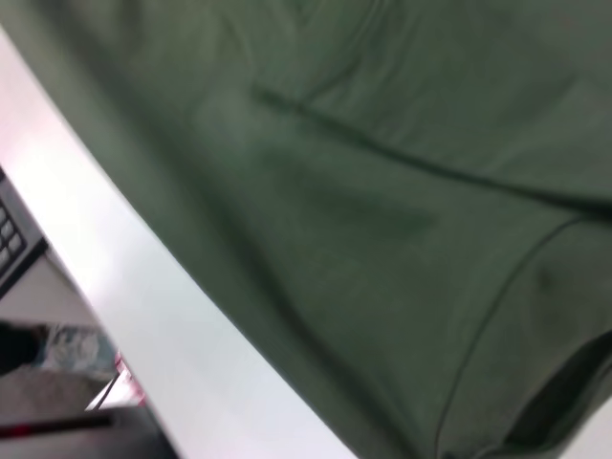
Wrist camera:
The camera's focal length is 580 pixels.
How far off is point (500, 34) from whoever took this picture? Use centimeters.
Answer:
25.8 cm.
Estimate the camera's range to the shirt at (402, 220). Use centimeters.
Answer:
24.8 cm.
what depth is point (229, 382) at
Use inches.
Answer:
10.0 in.
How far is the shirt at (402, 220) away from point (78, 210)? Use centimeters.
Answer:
17.5 cm.
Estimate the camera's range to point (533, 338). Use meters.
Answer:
0.217 m.
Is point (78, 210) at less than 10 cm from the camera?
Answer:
Nope.
